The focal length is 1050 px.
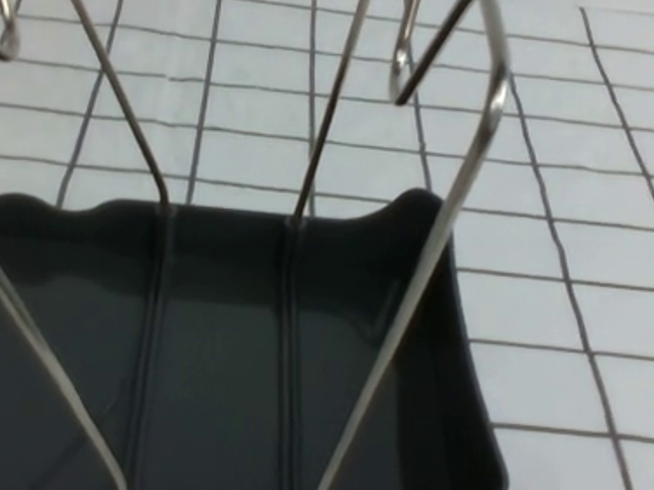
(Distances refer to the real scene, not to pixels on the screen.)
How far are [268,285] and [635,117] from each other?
224mm

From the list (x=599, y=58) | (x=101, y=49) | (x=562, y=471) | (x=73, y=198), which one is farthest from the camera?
(x=599, y=58)

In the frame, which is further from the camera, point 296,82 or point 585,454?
point 296,82

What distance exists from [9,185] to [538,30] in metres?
0.29

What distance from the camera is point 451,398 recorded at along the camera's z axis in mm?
326

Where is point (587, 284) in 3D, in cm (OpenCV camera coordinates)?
(9.8, 1.5, 40.9)

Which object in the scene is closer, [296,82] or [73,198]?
[73,198]

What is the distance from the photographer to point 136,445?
1.014ft

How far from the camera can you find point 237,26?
0.52 metres

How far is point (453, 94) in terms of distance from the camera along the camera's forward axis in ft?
1.66

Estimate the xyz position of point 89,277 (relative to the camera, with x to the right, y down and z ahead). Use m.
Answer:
(-0.083, 0.011, 0.364)

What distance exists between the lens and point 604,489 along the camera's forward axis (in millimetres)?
330

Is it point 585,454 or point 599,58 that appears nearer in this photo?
point 585,454

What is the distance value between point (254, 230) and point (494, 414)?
0.343 feet

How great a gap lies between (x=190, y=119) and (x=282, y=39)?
0.09m

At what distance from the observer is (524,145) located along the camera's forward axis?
0.48 metres

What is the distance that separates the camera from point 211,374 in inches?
13.29

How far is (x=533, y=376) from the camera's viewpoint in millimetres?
365

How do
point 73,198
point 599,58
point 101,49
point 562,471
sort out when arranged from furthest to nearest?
1. point 599,58
2. point 101,49
3. point 73,198
4. point 562,471

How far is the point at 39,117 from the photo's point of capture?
438 mm

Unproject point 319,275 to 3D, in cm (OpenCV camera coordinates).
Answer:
(-0.3, 1.1, 38.2)

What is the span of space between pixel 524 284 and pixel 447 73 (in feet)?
0.49
